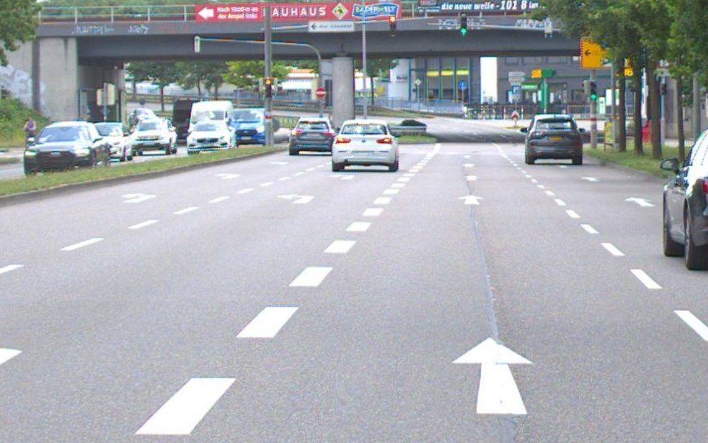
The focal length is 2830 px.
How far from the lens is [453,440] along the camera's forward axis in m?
13.1

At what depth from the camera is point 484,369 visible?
54.4 ft

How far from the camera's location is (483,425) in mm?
13744

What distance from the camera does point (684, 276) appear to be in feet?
86.9
